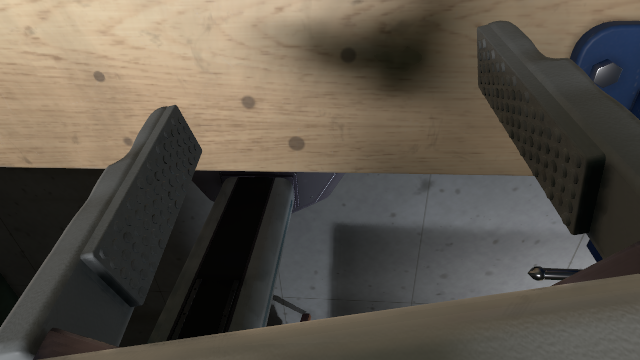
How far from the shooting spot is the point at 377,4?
274 millimetres

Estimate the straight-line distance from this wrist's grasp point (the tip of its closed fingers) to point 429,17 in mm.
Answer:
172

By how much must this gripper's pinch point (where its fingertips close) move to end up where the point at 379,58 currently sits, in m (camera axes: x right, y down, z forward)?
(0.042, -0.059, 0.152)

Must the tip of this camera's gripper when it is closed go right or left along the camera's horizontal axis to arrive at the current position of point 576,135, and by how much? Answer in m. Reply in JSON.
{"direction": "right", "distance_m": 0.049}

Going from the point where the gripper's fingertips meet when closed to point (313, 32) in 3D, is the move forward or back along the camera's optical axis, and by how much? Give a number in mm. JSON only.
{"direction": "forward", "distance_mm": 145}

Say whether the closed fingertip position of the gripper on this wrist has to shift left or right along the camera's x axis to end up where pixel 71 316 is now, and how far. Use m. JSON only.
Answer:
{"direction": "left", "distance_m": 0.056}

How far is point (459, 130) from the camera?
32.3 centimetres

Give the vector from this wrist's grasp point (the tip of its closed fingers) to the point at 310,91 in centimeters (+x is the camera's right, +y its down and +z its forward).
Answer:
(-0.9, -3.9, 17.2)

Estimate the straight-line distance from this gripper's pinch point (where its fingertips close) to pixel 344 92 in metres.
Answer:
0.175

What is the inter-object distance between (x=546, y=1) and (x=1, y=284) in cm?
251.4

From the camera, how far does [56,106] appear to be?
1.124 feet

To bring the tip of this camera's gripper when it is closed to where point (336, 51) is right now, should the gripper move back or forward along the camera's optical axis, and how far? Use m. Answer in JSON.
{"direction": "forward", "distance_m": 0.152}

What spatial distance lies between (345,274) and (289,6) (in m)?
1.588

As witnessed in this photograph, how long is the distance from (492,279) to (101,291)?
1834mm

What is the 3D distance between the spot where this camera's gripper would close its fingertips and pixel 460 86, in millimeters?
194

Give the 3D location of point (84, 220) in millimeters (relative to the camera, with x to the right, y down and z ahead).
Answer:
(-60, 10, 102)

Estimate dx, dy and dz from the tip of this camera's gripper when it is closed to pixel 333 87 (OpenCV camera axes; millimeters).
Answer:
(9, -42, 168)

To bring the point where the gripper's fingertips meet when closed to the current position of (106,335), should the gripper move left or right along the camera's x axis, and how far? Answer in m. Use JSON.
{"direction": "left", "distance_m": 0.053}

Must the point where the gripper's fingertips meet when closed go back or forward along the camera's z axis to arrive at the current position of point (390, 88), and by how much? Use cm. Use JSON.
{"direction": "forward", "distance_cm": 16.5}

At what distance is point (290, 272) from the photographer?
1791 millimetres
